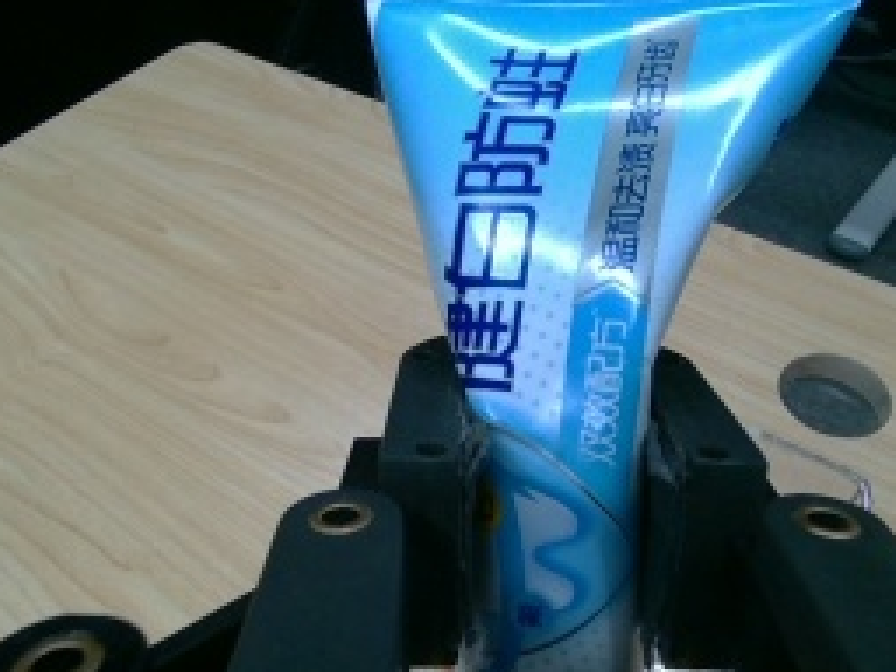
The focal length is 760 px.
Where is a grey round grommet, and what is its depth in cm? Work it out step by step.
Pixel: (831, 390)
Endpoints: (777, 387), (891, 403)
Span in pixels = sqrt((891 - 777)^2 + (403 - 387)^2) = 115 px
Real span ≈ 5.1 cm
Depth = focal length * real span / span in pixels = 760 * 5.1 / 115 = 33.7 cm
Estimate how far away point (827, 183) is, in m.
1.42
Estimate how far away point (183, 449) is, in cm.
35.3
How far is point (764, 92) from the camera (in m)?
0.08
